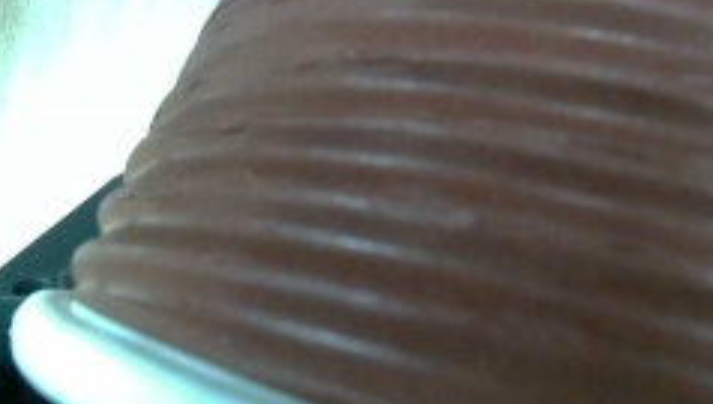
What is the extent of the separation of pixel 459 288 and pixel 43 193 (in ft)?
0.45

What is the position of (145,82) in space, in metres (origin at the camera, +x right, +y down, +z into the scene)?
(-0.050, -0.029, 0.162)

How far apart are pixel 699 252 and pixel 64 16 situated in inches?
6.25

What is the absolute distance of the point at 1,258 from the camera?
0.16m

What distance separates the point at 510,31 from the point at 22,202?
140 mm

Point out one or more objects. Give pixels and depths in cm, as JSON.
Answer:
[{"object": "cup", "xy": [642, 160], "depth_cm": 4.6}]

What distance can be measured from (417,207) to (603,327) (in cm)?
1.6

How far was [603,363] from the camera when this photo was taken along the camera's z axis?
0.145ft

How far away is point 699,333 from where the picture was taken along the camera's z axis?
0.142ft

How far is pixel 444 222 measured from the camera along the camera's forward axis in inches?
1.91

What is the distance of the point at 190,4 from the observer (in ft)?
0.54

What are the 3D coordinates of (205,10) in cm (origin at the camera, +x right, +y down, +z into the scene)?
(-3.6, -4.7, 16.3)

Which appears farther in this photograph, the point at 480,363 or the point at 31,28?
the point at 31,28

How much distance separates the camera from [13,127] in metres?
0.16

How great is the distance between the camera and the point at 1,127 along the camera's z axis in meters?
0.16

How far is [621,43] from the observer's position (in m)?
0.05

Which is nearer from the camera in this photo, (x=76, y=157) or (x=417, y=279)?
(x=417, y=279)
